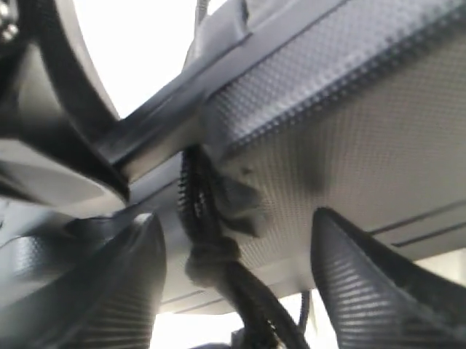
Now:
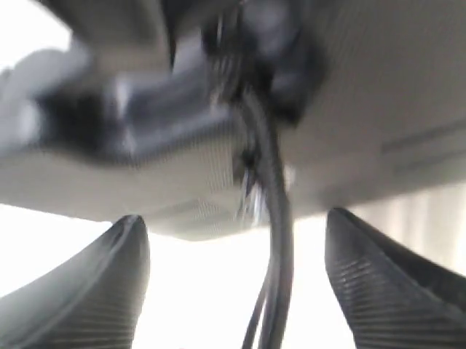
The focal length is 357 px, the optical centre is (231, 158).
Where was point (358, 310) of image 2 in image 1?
on the gripper
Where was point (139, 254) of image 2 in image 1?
on the gripper
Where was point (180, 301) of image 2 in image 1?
out of view
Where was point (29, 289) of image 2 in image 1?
on the gripper
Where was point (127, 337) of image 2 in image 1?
on the gripper
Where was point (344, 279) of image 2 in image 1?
on the gripper
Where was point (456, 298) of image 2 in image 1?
on the gripper
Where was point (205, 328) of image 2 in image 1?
out of view
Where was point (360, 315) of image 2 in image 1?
on the gripper
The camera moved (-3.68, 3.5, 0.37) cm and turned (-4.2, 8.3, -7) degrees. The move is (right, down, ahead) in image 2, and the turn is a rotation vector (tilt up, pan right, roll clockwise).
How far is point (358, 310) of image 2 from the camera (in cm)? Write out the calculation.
Same point in image 1: it moves with the camera, so can't triangulate
Estimated depth: about 9.1 cm
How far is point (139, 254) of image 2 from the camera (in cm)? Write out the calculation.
Same point in image 1: it moves with the camera, so can't triangulate
Estimated depth: about 10.8 cm
